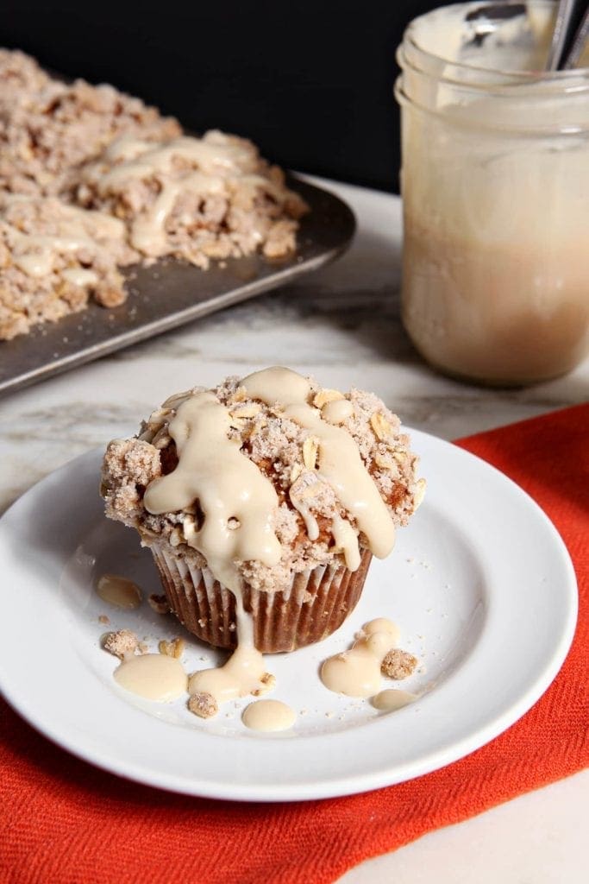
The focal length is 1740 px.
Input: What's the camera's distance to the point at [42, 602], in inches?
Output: 19 inches or so.
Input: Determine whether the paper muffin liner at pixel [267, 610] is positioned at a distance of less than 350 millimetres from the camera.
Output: No.
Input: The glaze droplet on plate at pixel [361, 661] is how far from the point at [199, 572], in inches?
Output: Approximately 2 inches.
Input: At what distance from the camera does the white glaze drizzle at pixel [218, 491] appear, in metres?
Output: It's about 0.45 metres away.
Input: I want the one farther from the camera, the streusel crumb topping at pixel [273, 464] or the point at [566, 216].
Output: The point at [566, 216] sits farther back.
